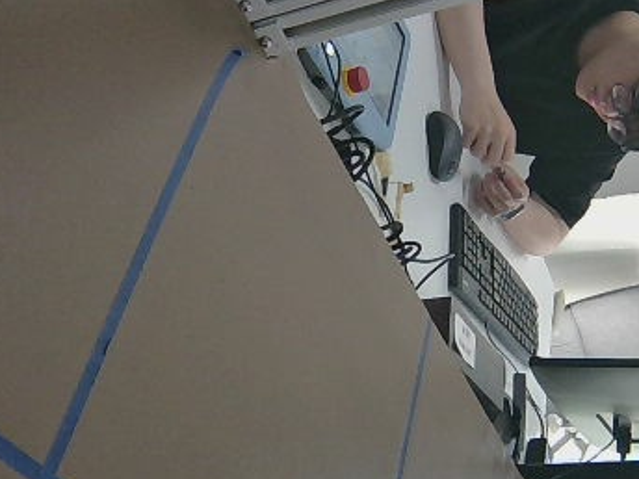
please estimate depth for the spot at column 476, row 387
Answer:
45.2 inches.
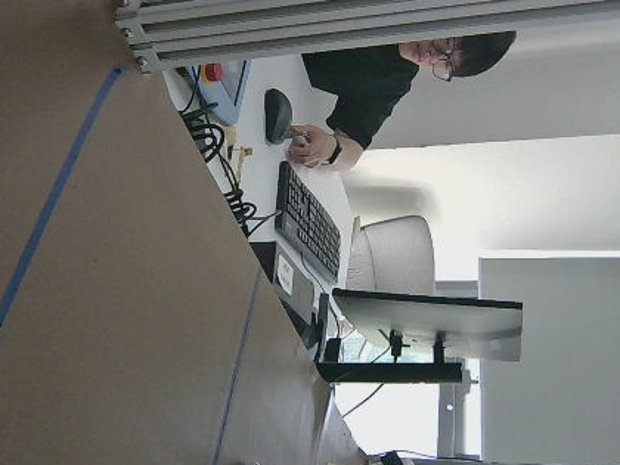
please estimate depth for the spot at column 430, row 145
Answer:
97.7 inches.
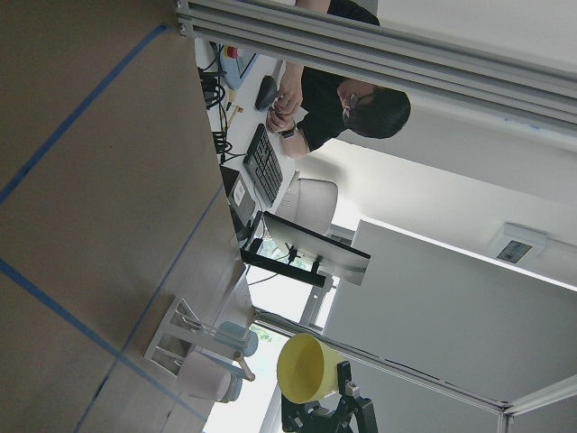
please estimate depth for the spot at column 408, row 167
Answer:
95.5 inches.
